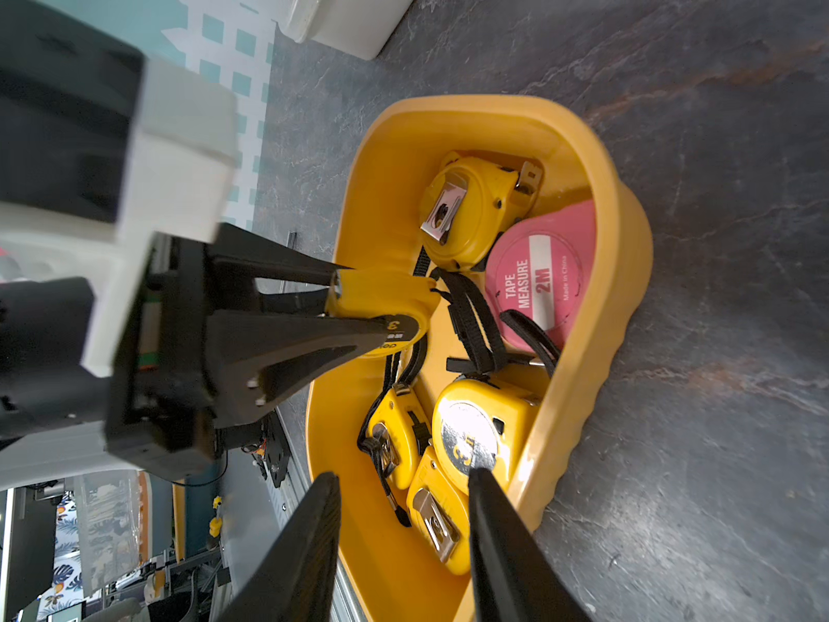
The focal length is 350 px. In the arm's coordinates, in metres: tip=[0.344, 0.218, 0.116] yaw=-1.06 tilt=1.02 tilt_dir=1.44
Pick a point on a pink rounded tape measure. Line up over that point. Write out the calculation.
Pink rounded tape measure: at (541, 260)
Going straight down, the gripper lands at: (577, 435)
Offset right in the picture ≈ -0.006 m
Offset up in the picture ≈ 0.072 m
Picture right, in the arm's axes = (cos(yaw), sin(yaw)) = (cos(-1.06), sin(-1.06)) = (0.489, -0.872)
Picture up, in the arm's axes = (-sin(yaw), cos(yaw)) = (0.872, 0.489)
Move = offset right * picture right + offset up * picture up = -0.006 * (0.489, -0.872) + 0.072 * (0.872, 0.489) = (0.060, 0.040) m
New position = tip + move = (0.344, 0.218) + (0.060, 0.040) = (0.404, 0.258) m
Length of the move = sqrt(0.060^2 + 0.040^2) = 0.072 m
Already lined up (within 0.02 m)? 0.072 >= 0.02, so no
